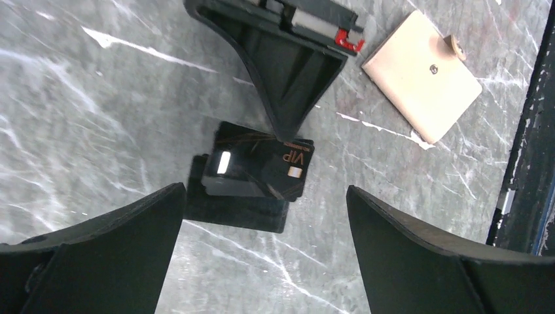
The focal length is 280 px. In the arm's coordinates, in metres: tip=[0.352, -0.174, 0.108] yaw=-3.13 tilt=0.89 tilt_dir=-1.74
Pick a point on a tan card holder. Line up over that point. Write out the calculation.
Tan card holder: at (415, 68)
Spot straight below the gripper: (245, 176)
Error right in the image ≈ 0.154 m
Error up in the image ≈ 0.100 m
Image right, in the arm's axes = (cos(yaw), sin(yaw)) = (cos(-3.13), sin(-3.13)) = (-1.000, -0.012)
Image up, in the arm's axes = (-sin(yaw), cos(yaw)) = (0.012, -1.000)
Move = error right × image right + error up × image up = 0.154 × (-1.000, -0.012) + 0.100 × (0.012, -1.000) = (-0.153, -0.102) m
Target = tip + move = (0.352, -0.174) + (-0.153, -0.102) = (0.199, -0.276) m
Length of the move = √((-0.153)² + (-0.102)²) = 0.184 m
Lined up to begin with (within 0.02 m)? 0.184 ≥ 0.02, so no
